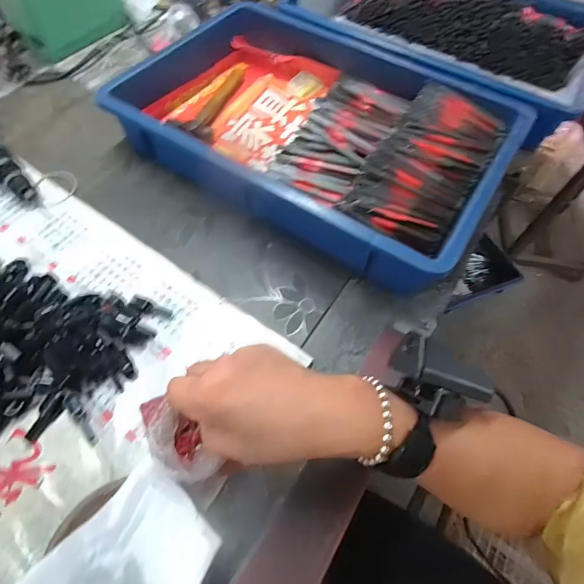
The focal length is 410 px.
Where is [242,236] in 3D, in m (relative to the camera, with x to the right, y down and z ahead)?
(-0.055, -0.062, 0.445)

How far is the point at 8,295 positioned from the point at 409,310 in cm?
38.5

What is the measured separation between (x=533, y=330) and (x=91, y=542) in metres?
1.150

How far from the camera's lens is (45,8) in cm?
54.0

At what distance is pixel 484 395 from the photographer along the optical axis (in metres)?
0.291

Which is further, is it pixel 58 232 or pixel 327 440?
pixel 58 232

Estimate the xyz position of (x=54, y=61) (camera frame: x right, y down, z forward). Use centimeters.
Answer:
(-35.3, -34.2, 57.7)

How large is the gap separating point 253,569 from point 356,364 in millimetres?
179

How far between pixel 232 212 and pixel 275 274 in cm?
9.3

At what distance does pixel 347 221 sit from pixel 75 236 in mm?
296

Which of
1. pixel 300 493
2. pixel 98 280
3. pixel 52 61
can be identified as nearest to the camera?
pixel 300 493

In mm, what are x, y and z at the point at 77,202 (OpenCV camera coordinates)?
(-248, -104, 459)

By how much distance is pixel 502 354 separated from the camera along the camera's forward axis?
3.570 feet

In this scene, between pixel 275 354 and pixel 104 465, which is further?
pixel 104 465

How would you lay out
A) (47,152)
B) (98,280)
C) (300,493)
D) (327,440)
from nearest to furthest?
(327,440) < (300,493) < (98,280) < (47,152)

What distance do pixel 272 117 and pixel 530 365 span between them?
0.953m

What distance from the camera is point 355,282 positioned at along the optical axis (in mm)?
427

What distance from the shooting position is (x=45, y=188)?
0.460m

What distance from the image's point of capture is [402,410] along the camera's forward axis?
0.904 ft

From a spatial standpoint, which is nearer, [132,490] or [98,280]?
[132,490]

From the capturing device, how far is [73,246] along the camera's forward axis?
432mm

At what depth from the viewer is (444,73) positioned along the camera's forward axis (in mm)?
505

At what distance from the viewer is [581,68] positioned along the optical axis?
544mm
